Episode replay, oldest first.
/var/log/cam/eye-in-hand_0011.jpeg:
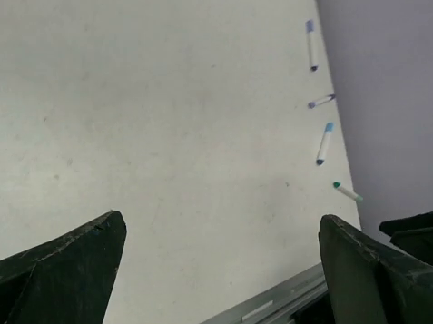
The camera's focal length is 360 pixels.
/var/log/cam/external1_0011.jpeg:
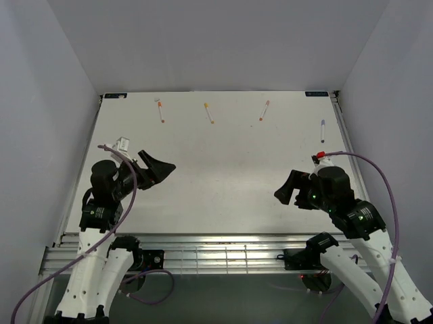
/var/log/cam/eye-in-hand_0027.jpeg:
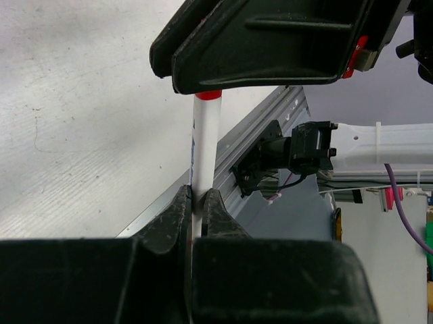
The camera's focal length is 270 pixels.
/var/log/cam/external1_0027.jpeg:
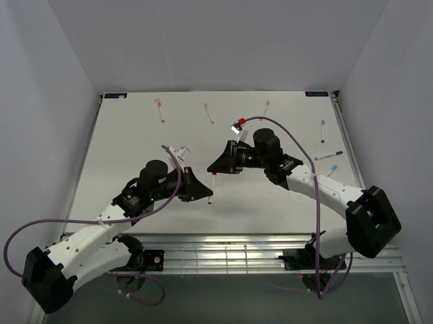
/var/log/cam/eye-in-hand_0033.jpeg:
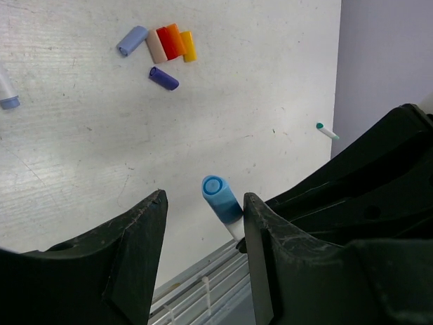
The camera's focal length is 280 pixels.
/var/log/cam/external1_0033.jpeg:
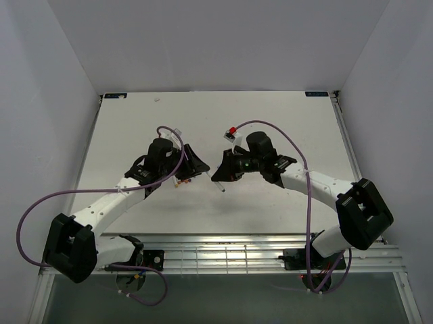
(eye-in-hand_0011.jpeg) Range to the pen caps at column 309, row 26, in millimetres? 807 mm
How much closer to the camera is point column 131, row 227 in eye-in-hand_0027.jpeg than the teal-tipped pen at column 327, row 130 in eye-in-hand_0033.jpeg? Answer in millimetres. 311 mm
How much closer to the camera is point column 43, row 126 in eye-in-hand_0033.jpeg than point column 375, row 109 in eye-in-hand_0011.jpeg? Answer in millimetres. 617 mm
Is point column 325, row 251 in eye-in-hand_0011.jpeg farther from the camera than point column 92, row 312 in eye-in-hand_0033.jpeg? yes
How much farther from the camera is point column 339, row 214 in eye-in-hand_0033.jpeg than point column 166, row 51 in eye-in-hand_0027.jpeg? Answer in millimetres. 52 mm
